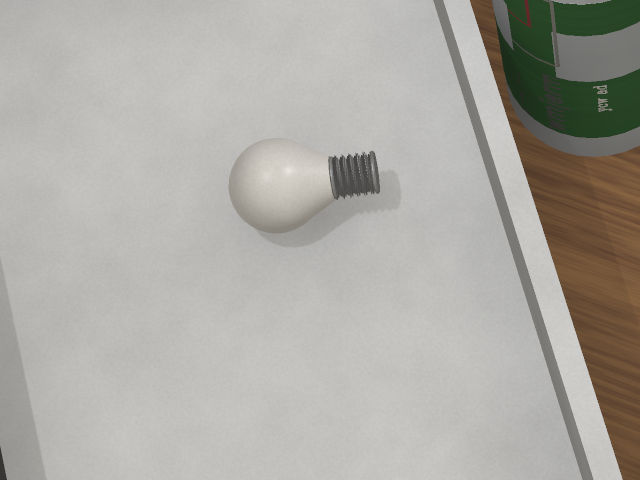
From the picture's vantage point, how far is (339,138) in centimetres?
66.3

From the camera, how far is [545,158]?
0.653m

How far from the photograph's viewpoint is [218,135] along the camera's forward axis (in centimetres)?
67.0

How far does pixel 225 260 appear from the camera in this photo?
25.75 inches

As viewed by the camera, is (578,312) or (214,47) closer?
(578,312)

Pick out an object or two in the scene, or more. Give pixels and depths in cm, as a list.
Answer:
- bulb (294, 183): 63.0 cm

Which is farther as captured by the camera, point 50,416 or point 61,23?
point 61,23

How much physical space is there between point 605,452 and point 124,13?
0.243m

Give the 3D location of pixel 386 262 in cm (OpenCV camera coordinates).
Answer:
(2.1, 0.7, 64.5)

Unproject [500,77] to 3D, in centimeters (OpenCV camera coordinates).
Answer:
(5.8, -5.2, 66.5)

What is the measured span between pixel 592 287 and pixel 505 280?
27mm

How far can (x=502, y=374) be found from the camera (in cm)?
62.7

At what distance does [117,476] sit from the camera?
634mm

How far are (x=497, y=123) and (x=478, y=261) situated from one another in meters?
0.074

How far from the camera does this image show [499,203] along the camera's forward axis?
2.042 feet

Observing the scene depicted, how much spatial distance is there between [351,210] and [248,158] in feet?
0.131

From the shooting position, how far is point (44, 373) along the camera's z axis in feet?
2.132
